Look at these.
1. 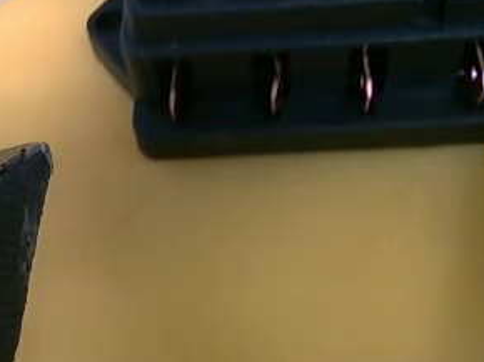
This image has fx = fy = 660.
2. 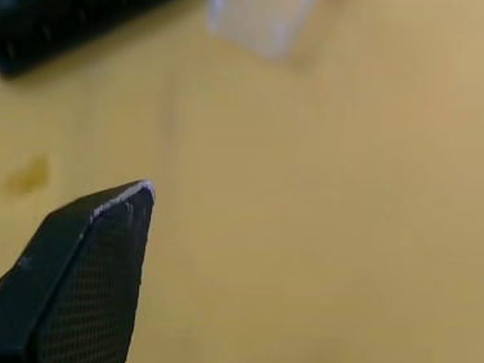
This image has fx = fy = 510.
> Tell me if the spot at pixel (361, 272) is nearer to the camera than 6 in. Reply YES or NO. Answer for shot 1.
YES
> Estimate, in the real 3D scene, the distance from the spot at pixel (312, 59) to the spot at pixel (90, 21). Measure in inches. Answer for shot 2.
~3.6 in
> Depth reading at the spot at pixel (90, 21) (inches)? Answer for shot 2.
~7.9 in
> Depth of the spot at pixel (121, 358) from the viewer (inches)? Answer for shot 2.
~3.3 in
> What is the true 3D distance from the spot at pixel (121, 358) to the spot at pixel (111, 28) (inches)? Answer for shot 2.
~6.0 in
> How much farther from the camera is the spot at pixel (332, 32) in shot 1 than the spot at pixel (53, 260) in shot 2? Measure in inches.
1.2 in
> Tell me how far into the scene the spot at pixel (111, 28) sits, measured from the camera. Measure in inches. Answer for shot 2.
~8.0 in
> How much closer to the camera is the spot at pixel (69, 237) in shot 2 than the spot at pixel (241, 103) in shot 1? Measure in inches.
1.5 in
